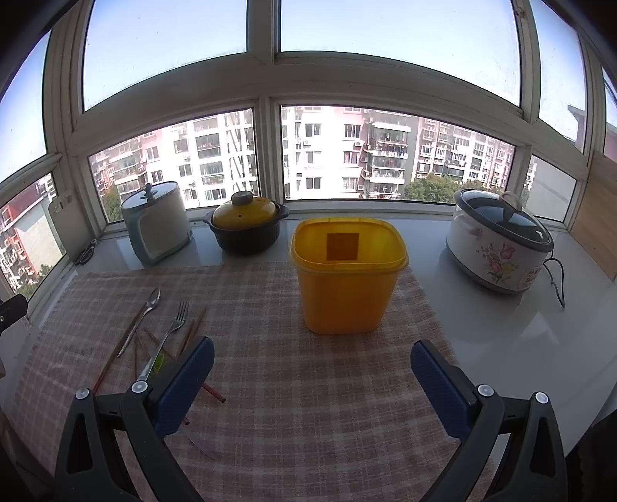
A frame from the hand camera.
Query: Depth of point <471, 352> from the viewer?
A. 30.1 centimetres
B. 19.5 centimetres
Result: A. 30.1 centimetres
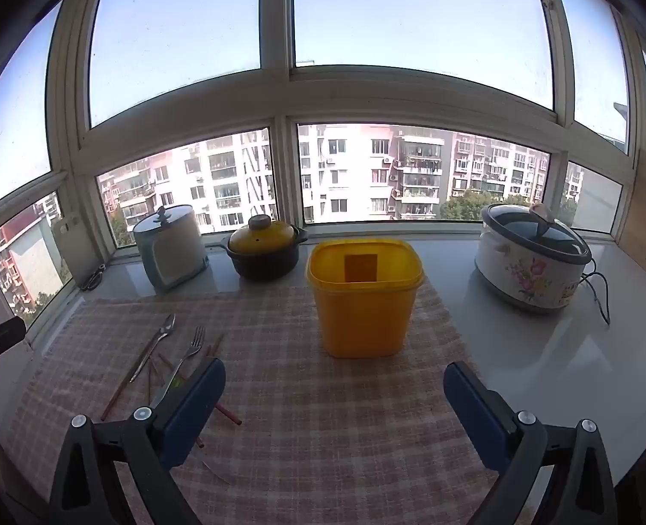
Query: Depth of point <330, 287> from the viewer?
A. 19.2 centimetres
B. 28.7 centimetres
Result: B. 28.7 centimetres
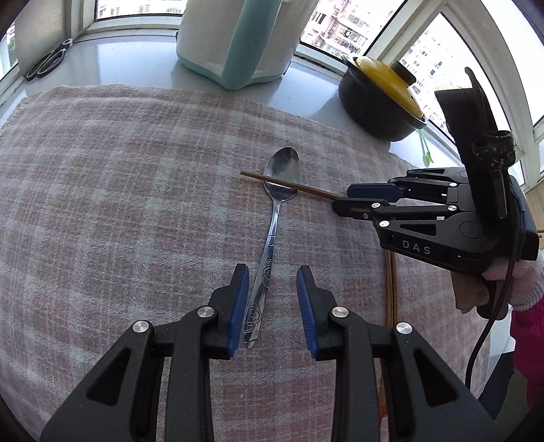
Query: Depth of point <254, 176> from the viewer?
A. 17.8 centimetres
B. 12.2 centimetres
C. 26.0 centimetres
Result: A. 17.8 centimetres
